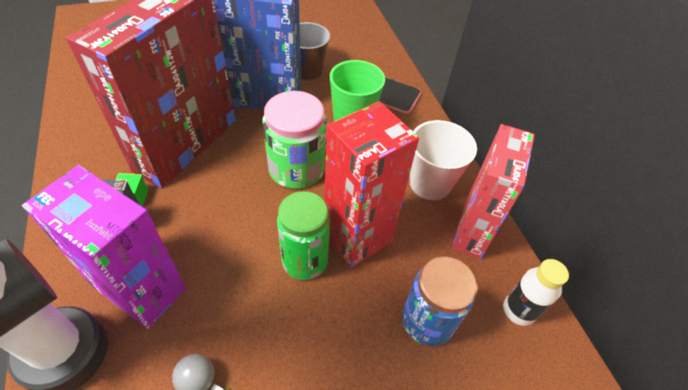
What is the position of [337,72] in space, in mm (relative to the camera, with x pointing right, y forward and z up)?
(-10, 680, 186)

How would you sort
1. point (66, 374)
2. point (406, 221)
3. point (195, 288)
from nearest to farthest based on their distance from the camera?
point (66, 374) < point (195, 288) < point (406, 221)

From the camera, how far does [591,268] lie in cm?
101.1

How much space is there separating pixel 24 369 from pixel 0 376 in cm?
105.4

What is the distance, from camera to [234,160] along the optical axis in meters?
0.699

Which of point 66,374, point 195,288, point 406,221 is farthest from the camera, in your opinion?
point 406,221

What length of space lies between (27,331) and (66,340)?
0.196 ft

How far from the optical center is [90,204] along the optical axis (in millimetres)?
428

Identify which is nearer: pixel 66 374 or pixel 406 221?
pixel 66 374

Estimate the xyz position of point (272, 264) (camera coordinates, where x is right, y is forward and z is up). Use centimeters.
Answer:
(-9.5, 59.2, -9.2)

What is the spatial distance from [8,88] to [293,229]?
2.094 meters

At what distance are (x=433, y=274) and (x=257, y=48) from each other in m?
0.429

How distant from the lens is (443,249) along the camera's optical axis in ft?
2.036

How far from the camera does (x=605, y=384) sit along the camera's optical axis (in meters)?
0.521

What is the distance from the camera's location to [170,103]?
0.595 m

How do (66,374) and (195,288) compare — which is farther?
(195,288)

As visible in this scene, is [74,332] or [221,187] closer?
[74,332]

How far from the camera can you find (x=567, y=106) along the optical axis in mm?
982

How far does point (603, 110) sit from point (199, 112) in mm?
768

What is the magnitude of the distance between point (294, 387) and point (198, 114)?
15.73 inches

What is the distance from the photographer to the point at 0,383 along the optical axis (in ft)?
4.056

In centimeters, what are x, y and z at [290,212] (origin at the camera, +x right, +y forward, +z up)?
(-6.0, 50.2, -2.0)

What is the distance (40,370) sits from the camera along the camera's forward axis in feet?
1.521
